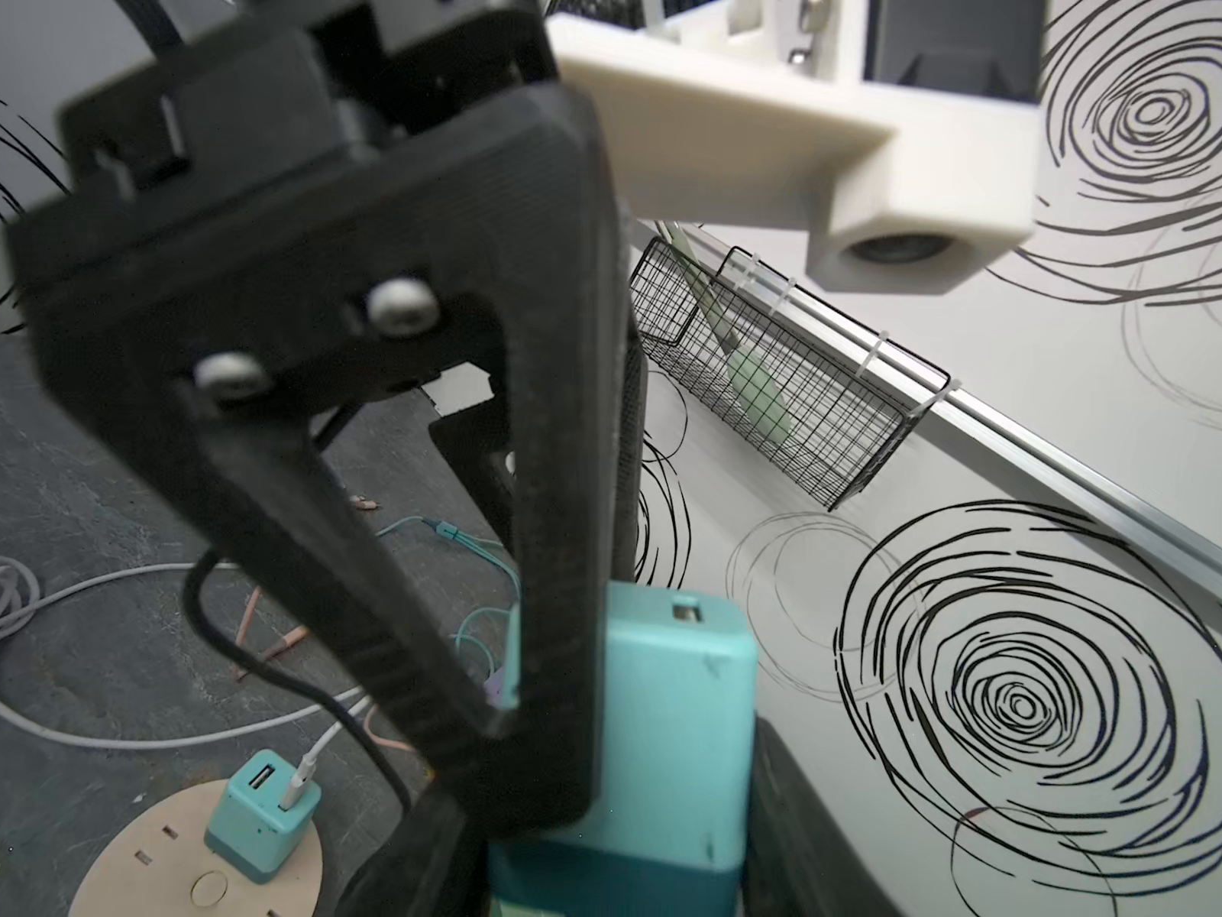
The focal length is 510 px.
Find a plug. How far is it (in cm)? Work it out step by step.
Location: (255, 832)
Endpoints: (224, 789), (299, 841)
Apparent size = √((299 - 224)² + (841 - 789)²) = 91 px
Actual size ≈ 4.3 cm
Distance = focal length × actual size / apparent size = 510 × 4.3 / 91 = 24.1 cm
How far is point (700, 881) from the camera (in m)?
0.07
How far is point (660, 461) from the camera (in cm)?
69.3
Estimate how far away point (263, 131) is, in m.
0.06
